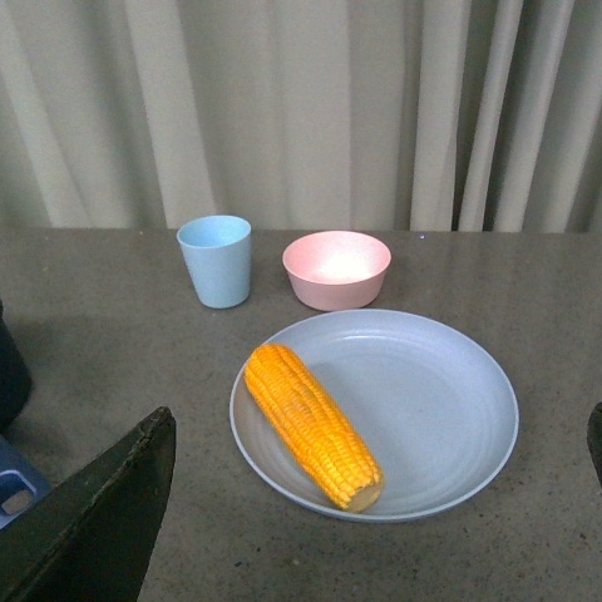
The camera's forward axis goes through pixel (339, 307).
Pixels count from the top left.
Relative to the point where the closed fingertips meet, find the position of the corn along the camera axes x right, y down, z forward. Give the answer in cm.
(-2.7, 6.0, 24.5)

